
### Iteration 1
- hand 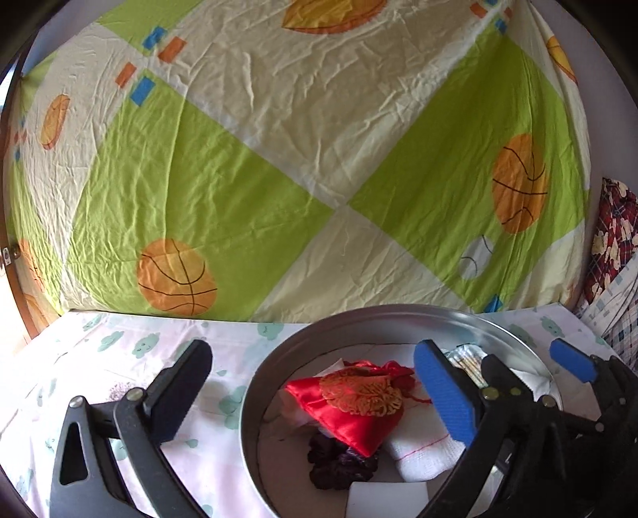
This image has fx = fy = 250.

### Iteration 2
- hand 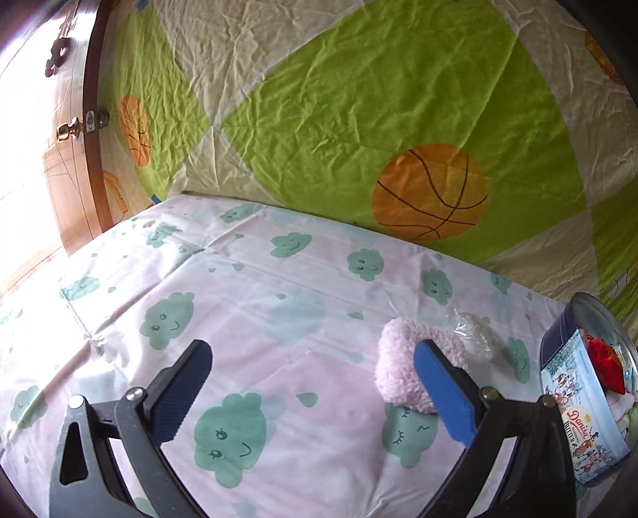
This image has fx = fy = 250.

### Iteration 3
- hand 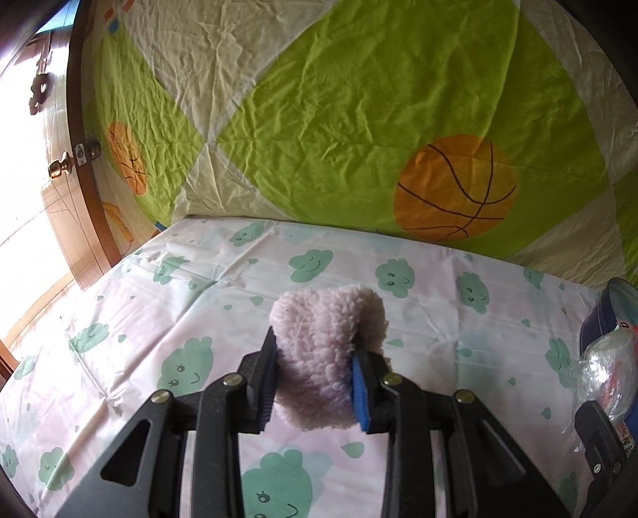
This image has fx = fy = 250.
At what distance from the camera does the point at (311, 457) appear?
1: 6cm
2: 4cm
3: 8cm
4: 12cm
4
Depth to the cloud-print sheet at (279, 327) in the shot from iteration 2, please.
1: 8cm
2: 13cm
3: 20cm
3
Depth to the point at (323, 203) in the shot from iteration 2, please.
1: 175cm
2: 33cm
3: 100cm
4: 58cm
2
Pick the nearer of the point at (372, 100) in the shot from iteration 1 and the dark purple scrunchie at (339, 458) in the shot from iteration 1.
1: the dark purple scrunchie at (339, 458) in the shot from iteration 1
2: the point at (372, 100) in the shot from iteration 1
1
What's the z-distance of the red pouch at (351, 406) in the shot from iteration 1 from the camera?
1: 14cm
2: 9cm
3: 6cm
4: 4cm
1
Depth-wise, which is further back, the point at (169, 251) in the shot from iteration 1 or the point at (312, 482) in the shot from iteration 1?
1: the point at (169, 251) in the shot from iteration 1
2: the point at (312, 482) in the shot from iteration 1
1
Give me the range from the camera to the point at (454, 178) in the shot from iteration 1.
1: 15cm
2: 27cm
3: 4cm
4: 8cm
2
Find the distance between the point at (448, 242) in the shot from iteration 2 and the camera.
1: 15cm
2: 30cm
2
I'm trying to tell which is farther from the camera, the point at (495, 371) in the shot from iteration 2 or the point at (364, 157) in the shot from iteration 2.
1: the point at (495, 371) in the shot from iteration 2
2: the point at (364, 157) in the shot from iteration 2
2
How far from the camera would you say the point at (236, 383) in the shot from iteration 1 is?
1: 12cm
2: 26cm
2
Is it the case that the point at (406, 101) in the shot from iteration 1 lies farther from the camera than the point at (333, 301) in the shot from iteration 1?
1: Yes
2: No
2
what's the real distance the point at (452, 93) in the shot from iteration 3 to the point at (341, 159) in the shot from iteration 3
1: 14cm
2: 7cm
1
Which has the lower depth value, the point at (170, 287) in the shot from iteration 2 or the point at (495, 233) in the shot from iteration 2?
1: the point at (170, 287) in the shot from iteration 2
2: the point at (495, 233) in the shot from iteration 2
1
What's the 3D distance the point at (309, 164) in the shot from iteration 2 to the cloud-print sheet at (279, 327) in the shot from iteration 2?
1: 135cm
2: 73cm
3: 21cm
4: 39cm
3
